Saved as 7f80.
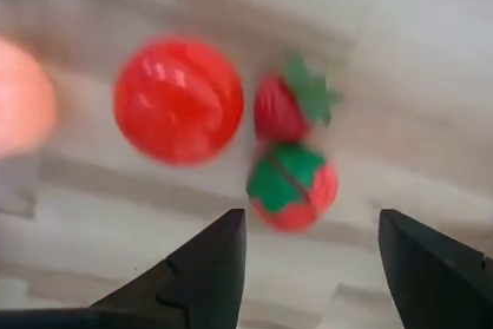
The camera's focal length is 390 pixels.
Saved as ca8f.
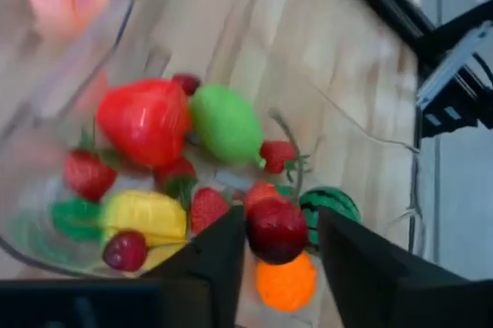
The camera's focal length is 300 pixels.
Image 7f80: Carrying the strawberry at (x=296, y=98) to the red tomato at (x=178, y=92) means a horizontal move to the left in the frame.
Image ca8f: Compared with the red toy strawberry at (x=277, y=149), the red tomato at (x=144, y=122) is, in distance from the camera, closer.
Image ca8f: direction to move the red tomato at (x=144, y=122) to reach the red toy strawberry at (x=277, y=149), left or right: right
